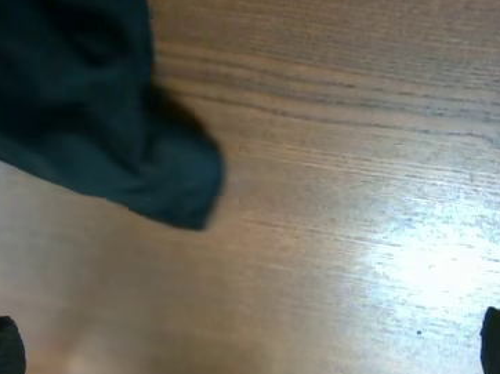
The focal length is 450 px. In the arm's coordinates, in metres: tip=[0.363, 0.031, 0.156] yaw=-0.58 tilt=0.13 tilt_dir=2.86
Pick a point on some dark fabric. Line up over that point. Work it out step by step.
Dark fabric: at (4, 60)
Where the gripper would land: (275, 105)
Error right in the image ≈ -0.145 m
Error up in the image ≈ 0.024 m
Image right, in the arm's axes = (cos(yaw), sin(yaw)) = (cos(-0.58), sin(-0.58)) = (0.836, -0.548)
Image up, in the arm's axes = (-sin(yaw), cos(yaw)) = (0.548, 0.836)
Move = error right · image right + error up · image up = -0.145 · (0.836, -0.548) + 0.024 · (0.548, 0.836) = (-0.108, 0.100) m
Target = tip + move = (0.363, 0.031) + (-0.108, 0.100) = (0.255, 0.131) m
Length of the move = √((-0.108)² + 0.100²) = 0.147 m
Lined up to begin with (within 0.02 m)? 0.147 ≥ 0.02, so no
